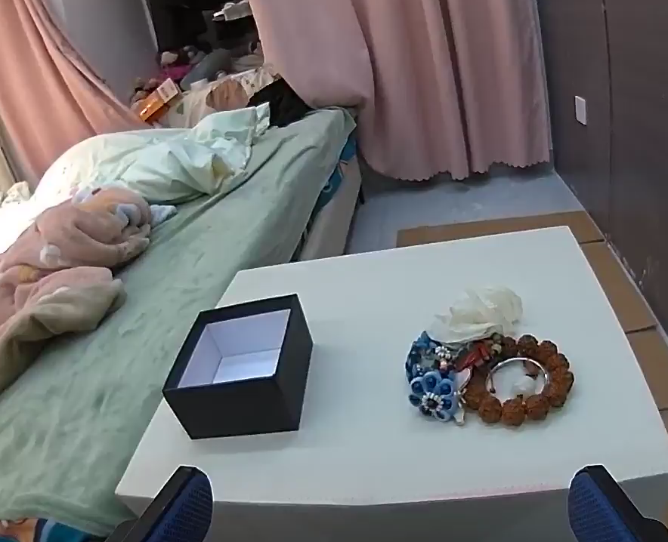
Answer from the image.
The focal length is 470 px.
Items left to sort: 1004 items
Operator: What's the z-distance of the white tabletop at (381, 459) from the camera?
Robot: ~0.307 m
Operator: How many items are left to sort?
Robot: 1004 items
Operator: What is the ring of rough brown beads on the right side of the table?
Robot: It is a beaded bracelet.
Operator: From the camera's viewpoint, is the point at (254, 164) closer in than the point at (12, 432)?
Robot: no
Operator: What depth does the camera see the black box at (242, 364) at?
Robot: ~0.448 m
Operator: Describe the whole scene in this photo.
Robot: A white table stands beside a bed with green bedding in a room with pink curtains. On the table are an open, empty black box and a small cluster of accessories, including a brown bead bracelet and a blue flower-shaped piece. Flattened cardboard lies on the floor behind the table.
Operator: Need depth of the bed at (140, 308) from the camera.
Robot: ~0.630 m
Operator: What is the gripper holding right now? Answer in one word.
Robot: Nothing
